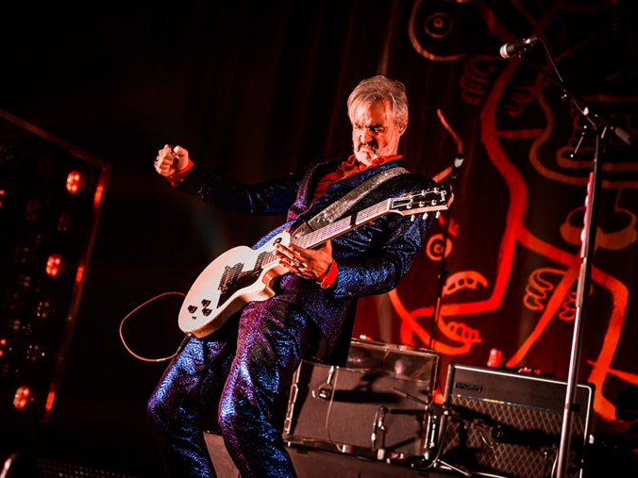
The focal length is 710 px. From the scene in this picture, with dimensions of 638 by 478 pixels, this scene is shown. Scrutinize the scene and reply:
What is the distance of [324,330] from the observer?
2.34 meters

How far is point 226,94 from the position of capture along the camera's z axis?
5.24m

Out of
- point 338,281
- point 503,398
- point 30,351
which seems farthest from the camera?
point 30,351

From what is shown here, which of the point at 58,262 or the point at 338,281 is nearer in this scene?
the point at 338,281

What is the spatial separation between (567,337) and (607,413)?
20.0 inches

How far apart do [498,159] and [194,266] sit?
2.22 m

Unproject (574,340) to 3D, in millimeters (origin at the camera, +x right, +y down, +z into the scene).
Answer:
(897, 358, 2483)

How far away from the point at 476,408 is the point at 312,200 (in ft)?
5.12

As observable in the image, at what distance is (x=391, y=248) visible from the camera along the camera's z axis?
2.43m

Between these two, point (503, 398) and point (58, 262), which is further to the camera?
point (58, 262)

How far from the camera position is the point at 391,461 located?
360 cm

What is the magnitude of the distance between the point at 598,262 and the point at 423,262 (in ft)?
3.69

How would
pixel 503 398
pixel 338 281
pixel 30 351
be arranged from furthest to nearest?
pixel 30 351
pixel 503 398
pixel 338 281

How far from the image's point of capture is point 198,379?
2.50m

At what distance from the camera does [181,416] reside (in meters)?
2.46

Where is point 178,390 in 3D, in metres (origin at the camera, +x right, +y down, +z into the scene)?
(-0.49, 0.53, 2.48)

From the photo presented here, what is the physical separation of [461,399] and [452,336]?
109 cm

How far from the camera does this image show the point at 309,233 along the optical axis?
2.49 m

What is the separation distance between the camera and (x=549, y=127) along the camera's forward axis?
4825 millimetres

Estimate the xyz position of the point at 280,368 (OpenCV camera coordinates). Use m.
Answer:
(-0.12, 0.41, 2.26)

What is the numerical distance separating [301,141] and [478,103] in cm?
127

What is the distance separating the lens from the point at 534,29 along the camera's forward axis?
16.3 ft

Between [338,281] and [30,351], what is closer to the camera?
[338,281]
